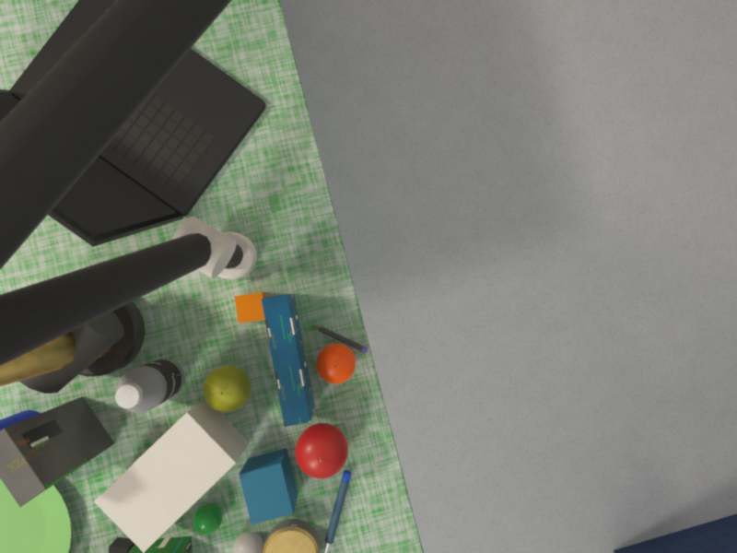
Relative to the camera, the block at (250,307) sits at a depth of 74.4 centimeters.
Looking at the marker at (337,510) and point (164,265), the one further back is the marker at (337,510).
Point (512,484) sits 149.9 centimeters from the camera.
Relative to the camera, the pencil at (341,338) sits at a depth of 78.1 centimeters.
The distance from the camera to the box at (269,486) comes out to 71.2 centimeters.
